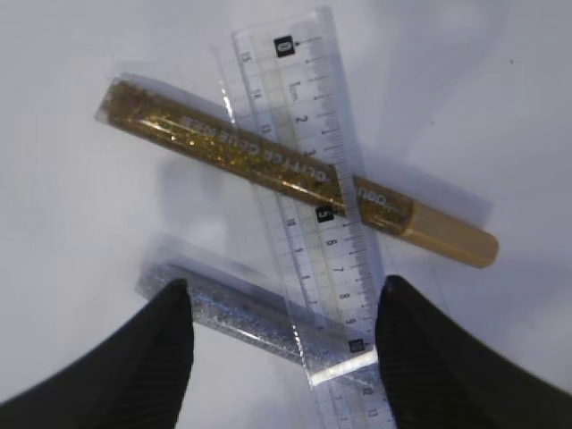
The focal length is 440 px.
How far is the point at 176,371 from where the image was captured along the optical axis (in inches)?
4.00

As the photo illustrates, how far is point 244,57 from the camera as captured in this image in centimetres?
13.5

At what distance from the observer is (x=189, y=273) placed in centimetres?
15.6

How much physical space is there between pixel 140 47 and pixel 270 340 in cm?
10.7

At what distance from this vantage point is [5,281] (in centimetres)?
15.9

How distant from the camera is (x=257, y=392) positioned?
177mm

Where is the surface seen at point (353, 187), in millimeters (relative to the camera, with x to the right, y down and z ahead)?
(21, -3, 141)

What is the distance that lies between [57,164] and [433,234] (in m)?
0.13

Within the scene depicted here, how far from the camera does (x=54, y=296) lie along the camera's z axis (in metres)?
0.16

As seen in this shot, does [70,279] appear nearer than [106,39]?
No

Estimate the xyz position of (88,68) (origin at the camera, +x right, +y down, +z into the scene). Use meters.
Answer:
(-0.061, -0.040, 0.136)

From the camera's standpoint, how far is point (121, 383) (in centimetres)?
7.2

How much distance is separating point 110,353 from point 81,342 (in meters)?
0.10

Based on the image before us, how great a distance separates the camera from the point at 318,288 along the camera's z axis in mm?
160

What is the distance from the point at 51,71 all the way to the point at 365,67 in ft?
0.32

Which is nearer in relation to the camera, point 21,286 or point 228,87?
point 228,87

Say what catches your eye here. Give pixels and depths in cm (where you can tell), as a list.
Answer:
- clear ruler (313, 206)
- gold glue stick (269, 171): 13.5 cm
- silver glue stick (242, 313): 15.5 cm
